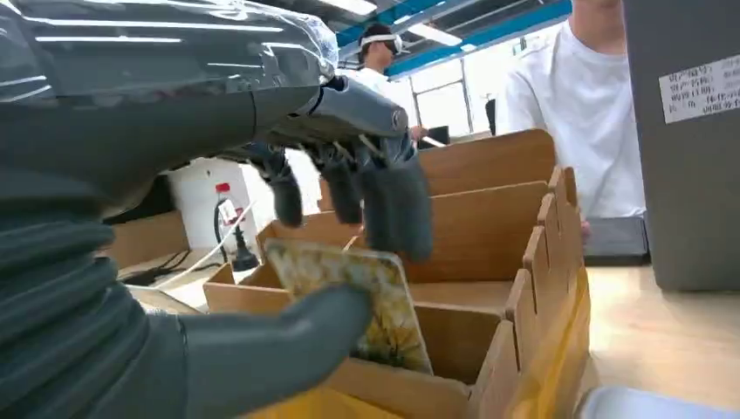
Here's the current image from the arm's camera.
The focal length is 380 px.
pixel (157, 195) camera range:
98 centimetres.
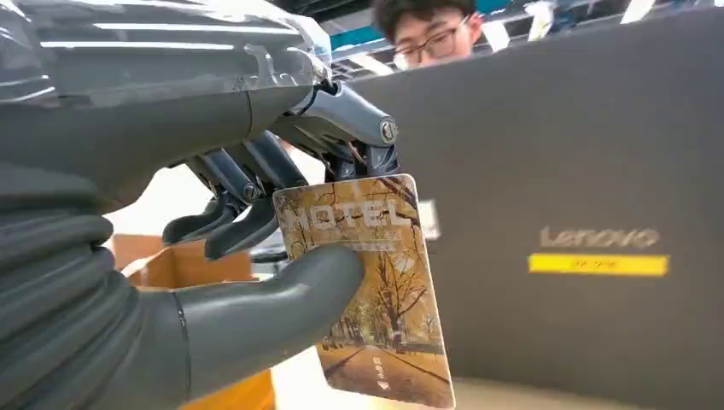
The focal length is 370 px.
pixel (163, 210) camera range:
66 centimetres.
